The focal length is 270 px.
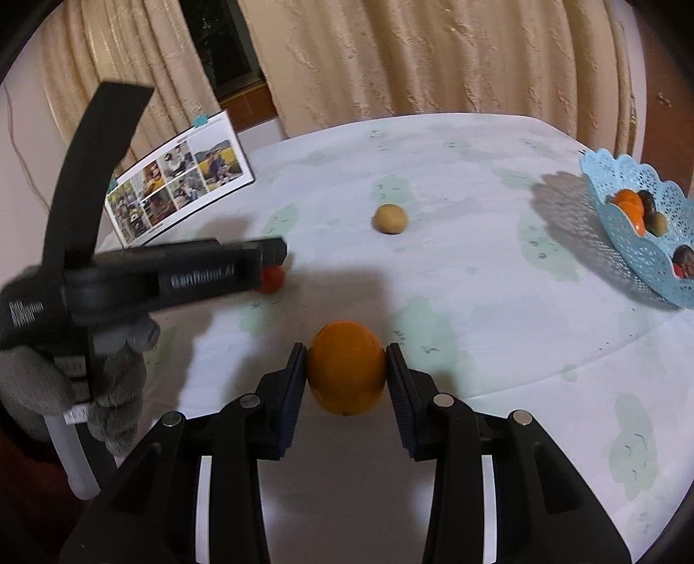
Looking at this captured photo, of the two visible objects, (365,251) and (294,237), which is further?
(294,237)

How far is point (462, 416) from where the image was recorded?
6.6 centimetres

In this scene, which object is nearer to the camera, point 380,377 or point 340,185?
point 380,377

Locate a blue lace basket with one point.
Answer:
(642, 247)

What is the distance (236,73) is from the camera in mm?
637

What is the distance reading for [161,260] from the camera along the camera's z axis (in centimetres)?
7.9

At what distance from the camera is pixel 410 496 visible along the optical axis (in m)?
0.089

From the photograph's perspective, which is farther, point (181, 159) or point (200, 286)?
point (181, 159)

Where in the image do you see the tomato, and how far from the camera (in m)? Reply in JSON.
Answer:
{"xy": [272, 280], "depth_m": 0.195}

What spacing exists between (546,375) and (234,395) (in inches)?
7.23

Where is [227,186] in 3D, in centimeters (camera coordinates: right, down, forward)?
(-19.6, -16.6, 39.7)

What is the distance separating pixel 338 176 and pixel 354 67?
37.3 centimetres

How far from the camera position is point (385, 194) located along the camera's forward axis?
0.265 metres

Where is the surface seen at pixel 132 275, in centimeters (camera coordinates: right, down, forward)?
(-7.2, -0.3, 7.0)

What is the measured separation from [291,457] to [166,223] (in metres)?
0.445

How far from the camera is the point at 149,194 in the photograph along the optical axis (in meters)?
0.359

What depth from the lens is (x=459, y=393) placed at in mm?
118

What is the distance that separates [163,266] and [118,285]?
0.019 m

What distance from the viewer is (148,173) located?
34.3cm
